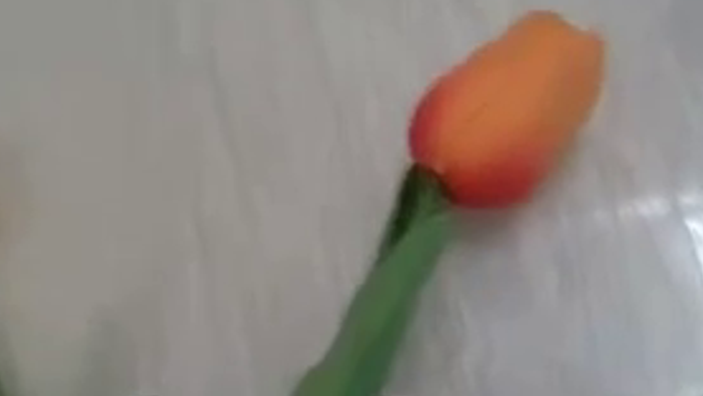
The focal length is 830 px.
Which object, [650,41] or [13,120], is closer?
[650,41]

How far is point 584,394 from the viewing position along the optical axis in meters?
0.192

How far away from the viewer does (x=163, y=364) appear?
0.211 metres

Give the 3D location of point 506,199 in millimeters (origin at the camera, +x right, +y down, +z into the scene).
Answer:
(33, 1, 191)

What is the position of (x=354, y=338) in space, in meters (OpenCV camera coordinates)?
(0.000, 0.032, 0.188)

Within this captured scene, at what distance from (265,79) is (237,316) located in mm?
66

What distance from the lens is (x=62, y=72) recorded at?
24.5cm

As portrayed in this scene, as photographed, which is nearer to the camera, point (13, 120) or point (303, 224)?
point (303, 224)

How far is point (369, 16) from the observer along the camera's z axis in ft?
0.759

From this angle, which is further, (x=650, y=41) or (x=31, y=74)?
(x=31, y=74)

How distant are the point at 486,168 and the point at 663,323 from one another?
0.175ft

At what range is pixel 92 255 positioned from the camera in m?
0.224

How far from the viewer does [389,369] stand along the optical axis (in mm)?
192

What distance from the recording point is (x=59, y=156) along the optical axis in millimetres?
236

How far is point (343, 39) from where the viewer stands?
0.231m

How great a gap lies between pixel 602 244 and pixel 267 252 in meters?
0.080

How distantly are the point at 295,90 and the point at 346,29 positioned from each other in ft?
0.069

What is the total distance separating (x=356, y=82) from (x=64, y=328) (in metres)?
0.104

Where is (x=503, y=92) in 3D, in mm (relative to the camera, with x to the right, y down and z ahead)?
(30, -21, 182)

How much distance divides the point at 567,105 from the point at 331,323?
7.4cm

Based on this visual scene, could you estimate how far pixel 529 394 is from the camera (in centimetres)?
19.4
